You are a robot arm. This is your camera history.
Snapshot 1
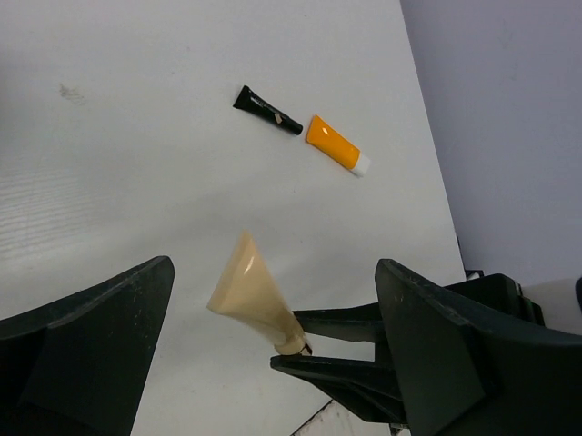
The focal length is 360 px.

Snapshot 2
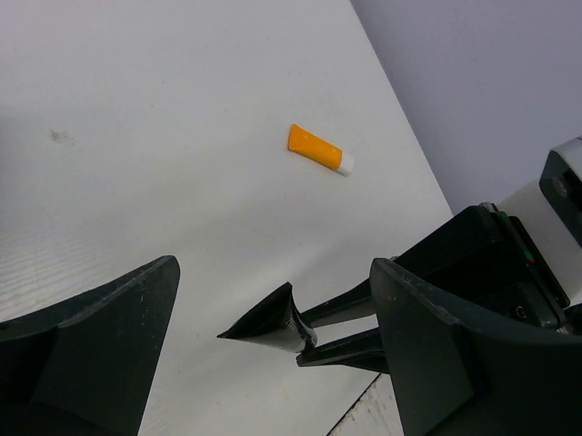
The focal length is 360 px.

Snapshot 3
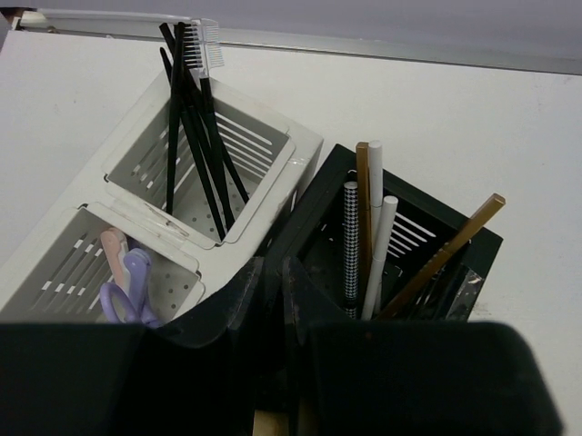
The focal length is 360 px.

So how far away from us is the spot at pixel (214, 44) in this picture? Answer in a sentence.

It's 0.198 m away.

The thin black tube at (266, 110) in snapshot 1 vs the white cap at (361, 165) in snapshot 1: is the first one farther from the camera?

no

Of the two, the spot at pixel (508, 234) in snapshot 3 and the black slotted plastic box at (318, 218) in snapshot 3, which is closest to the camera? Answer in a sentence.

It looks like the black slotted plastic box at (318, 218) in snapshot 3 is nearer.

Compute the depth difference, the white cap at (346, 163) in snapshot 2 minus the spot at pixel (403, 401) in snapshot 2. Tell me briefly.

0.449 m behind.

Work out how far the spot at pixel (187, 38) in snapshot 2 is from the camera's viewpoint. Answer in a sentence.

It's about 0.466 m away.

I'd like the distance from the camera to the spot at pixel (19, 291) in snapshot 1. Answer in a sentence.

The spot at pixel (19, 291) in snapshot 1 sits about 0.287 m away.

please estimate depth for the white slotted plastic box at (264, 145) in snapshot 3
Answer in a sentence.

I'd say 0.222 m.

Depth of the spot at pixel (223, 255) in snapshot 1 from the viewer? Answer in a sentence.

Its depth is about 0.403 m.

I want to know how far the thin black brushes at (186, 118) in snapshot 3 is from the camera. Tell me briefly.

About 0.212 m.

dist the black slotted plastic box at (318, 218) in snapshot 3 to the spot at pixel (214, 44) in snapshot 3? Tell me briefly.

About 0.114 m apart.

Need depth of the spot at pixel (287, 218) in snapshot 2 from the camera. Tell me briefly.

0.486 m or so.

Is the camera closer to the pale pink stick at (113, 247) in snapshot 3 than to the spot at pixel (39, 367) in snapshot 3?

no

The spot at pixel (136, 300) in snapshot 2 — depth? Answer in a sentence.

It's roughly 0.110 m from the lens.

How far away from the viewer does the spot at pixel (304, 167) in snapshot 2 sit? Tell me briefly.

Roughly 0.527 m.

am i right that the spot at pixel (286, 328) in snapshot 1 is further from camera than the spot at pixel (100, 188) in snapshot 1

no

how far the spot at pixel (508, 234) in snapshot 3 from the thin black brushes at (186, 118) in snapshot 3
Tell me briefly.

roughly 0.299 m

